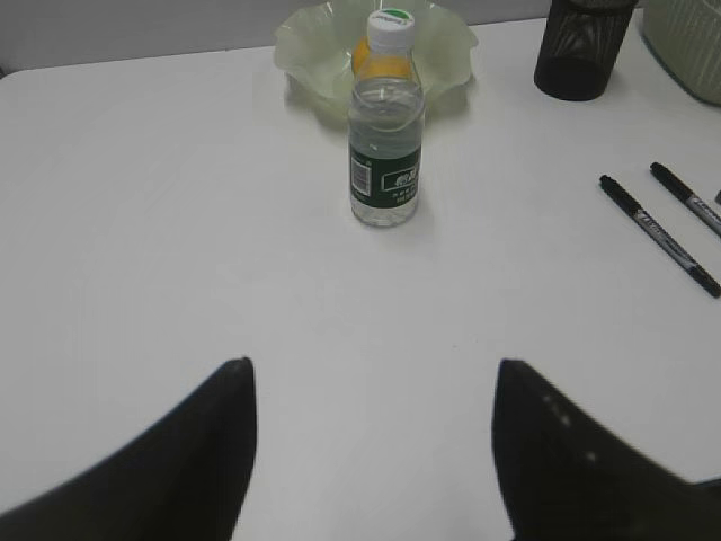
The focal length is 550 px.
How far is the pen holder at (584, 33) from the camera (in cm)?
55.7
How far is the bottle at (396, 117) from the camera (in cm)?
40.3
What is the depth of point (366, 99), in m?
0.393
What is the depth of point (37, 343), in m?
0.400
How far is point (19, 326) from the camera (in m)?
0.409
